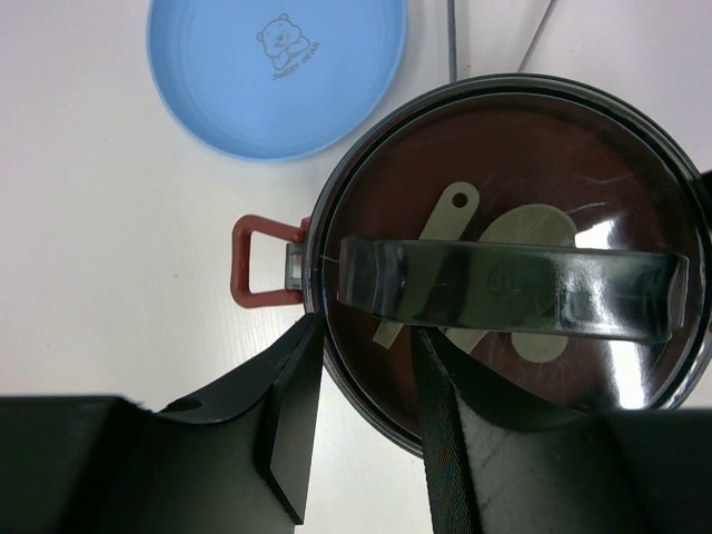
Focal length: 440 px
### how far apart point <233, 417> and point <537, 167>
I need it in inches.
5.3

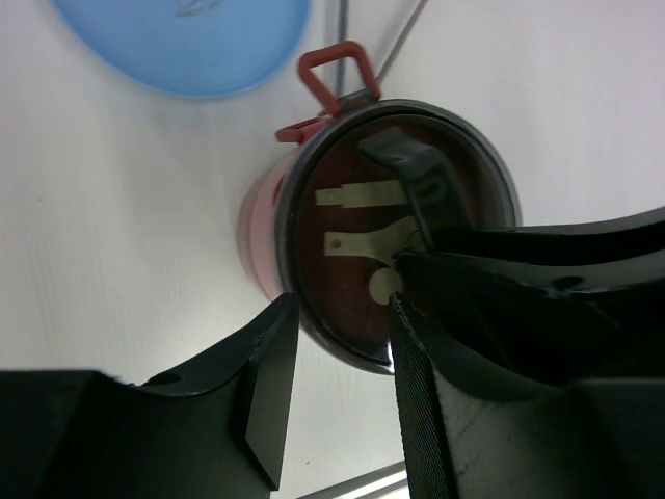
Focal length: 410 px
### how far apart point <71, 248> and point <70, 146>
I need it in inches.
3.1

